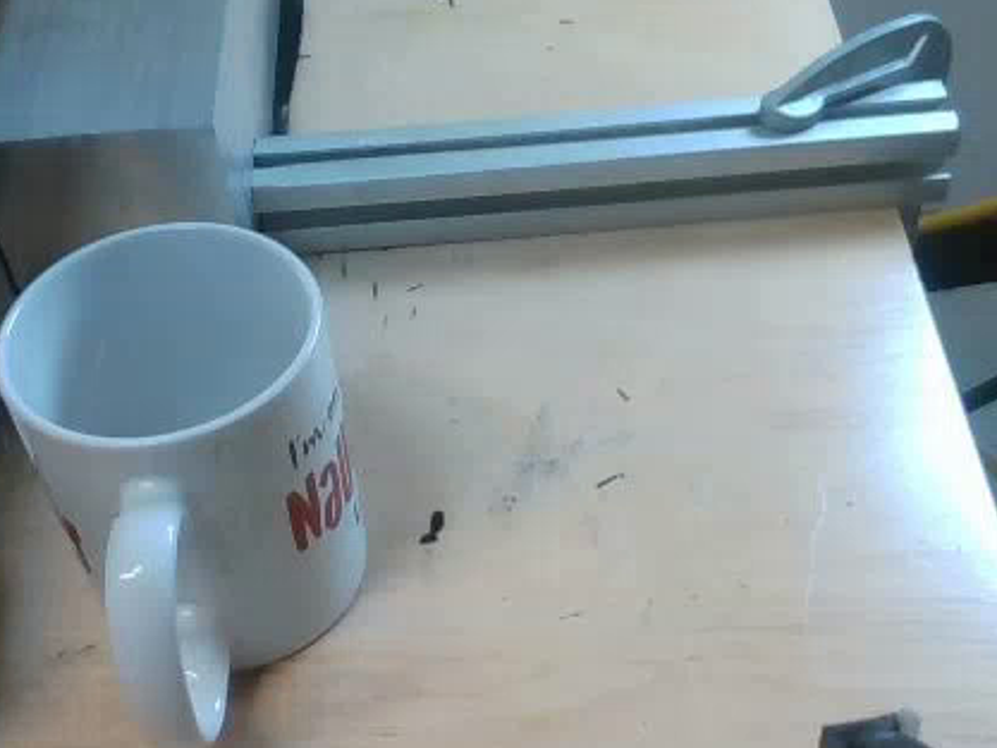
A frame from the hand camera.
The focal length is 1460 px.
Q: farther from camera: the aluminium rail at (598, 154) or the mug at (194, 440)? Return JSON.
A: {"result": "aluminium rail"}
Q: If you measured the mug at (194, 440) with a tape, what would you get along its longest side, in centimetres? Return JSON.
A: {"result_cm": 12.1}
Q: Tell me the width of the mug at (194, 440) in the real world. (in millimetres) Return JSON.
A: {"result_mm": 76}
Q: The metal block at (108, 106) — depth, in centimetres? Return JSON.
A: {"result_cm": 45.0}
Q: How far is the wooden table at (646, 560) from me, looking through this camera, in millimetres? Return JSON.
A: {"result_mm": 422}
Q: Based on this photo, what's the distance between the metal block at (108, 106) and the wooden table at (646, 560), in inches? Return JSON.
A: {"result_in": 8.4}
